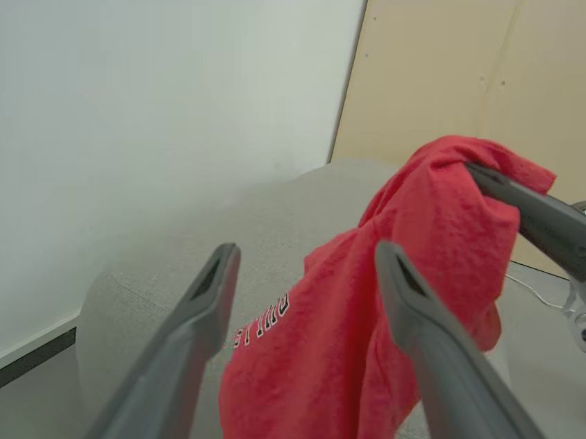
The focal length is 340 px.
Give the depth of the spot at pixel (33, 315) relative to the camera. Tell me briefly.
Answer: The spot at pixel (33, 315) sits 61.0 centimetres from the camera.
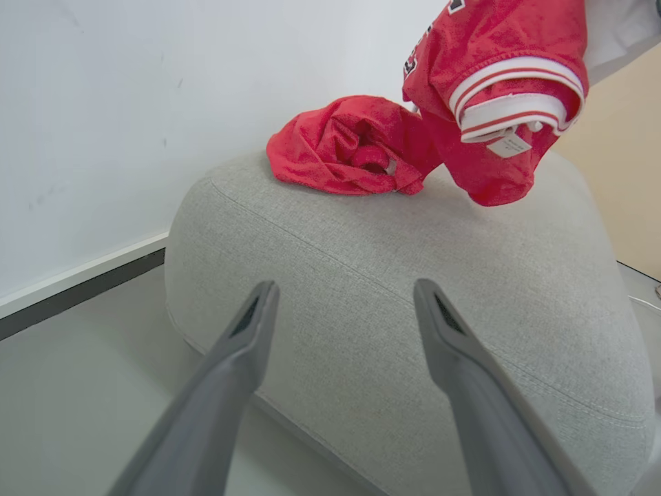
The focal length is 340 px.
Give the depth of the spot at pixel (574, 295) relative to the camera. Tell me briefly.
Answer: The spot at pixel (574, 295) sits 32.3 centimetres from the camera.
